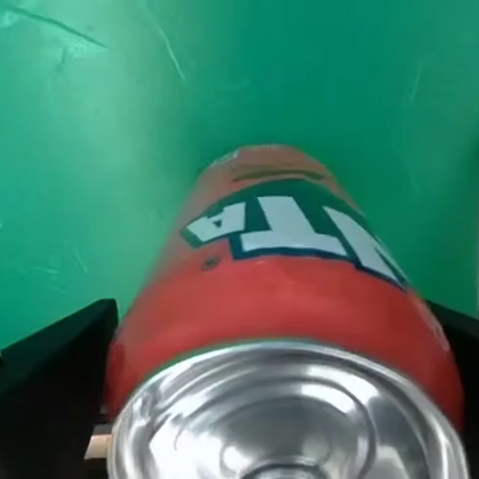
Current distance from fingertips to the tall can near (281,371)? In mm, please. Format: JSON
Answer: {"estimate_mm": 47}
